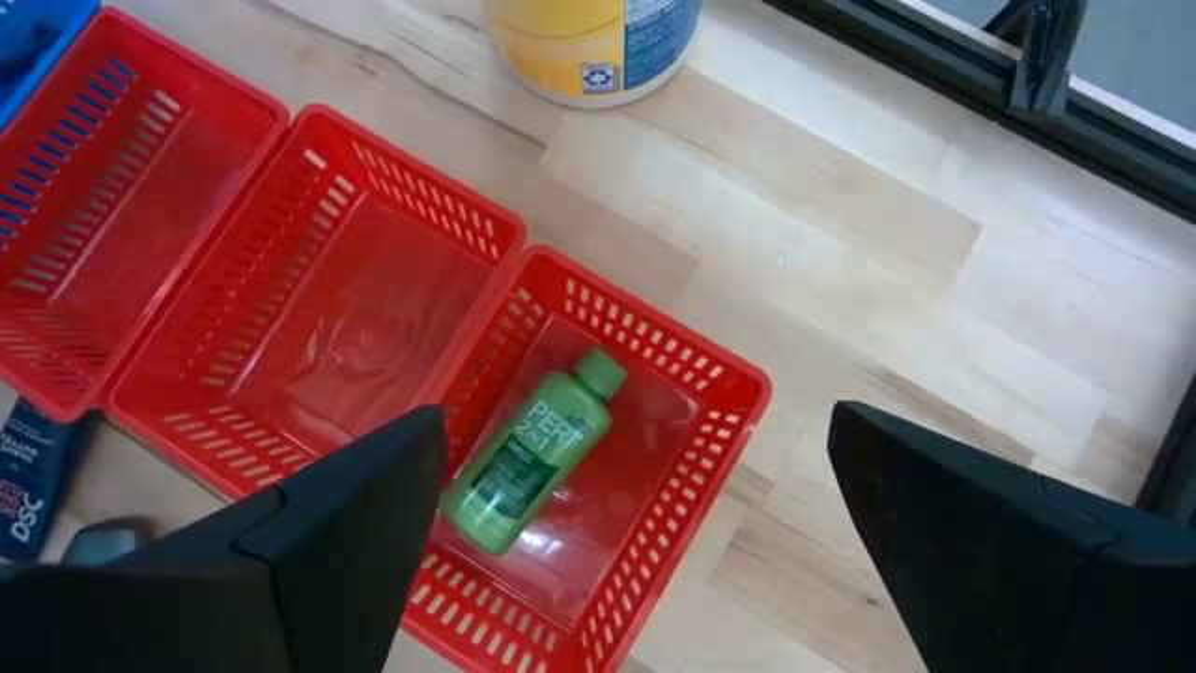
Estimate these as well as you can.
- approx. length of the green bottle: 9.9 cm
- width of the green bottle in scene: 3.4 cm
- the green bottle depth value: 26.2 cm
